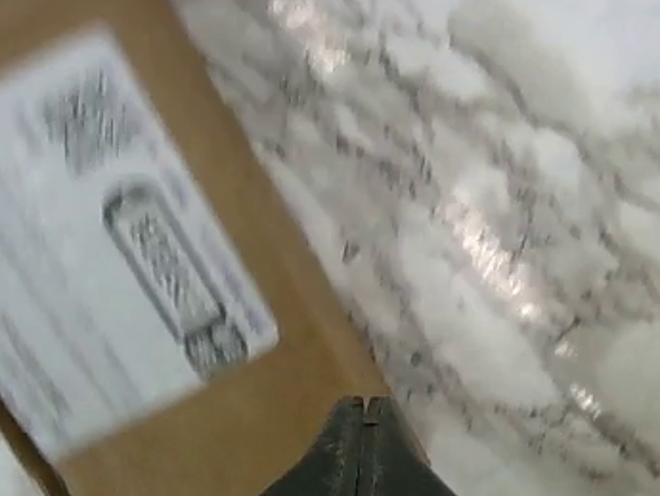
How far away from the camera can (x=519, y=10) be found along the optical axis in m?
0.233

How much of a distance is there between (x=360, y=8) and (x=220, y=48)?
0.044 metres

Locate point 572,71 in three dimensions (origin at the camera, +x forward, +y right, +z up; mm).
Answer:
(234, 76, 55)

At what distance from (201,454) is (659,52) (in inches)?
7.17

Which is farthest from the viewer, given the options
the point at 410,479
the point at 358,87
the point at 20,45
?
the point at 358,87

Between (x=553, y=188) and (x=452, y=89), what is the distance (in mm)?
45

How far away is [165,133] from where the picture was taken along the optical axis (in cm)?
16.5

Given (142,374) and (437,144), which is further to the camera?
(437,144)

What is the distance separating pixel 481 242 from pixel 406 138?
41 millimetres

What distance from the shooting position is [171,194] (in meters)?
0.166

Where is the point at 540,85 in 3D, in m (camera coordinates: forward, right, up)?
(0.235, 0.066, 0.051)

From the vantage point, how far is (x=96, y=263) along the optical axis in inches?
6.60

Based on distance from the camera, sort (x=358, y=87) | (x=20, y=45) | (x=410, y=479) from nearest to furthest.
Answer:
(x=410, y=479) → (x=20, y=45) → (x=358, y=87)

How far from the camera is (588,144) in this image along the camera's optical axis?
9.32 inches

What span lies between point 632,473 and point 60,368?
0.626 feet

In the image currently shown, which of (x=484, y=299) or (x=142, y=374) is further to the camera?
(x=484, y=299)

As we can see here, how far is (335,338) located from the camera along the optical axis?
0.180 meters

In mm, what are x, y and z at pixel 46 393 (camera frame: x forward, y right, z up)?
(171, -63, -33)

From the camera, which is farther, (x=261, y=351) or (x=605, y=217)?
(x=605, y=217)

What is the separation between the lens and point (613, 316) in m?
0.243

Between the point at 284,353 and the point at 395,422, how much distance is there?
0.051 meters

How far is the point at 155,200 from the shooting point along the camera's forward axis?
0.166 m

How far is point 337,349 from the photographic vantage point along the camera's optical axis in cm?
17.7
